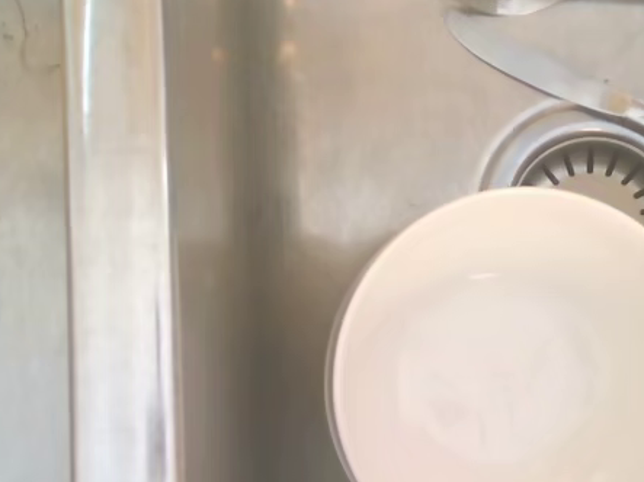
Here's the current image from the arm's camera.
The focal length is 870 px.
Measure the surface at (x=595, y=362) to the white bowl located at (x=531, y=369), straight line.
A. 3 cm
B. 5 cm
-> A.
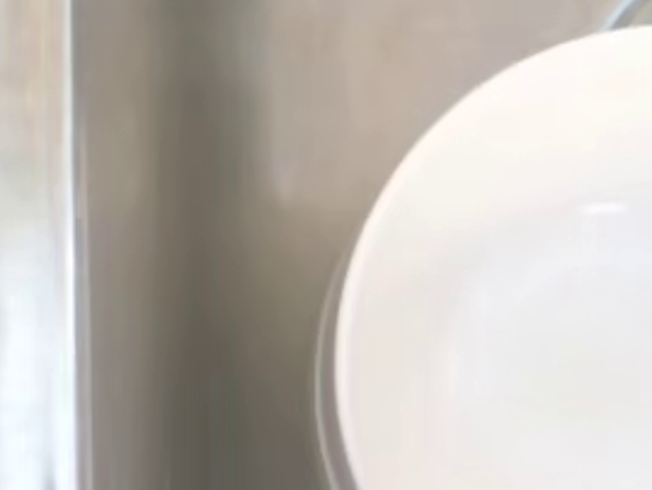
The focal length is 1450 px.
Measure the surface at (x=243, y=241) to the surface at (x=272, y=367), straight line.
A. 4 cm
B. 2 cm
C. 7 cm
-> A.
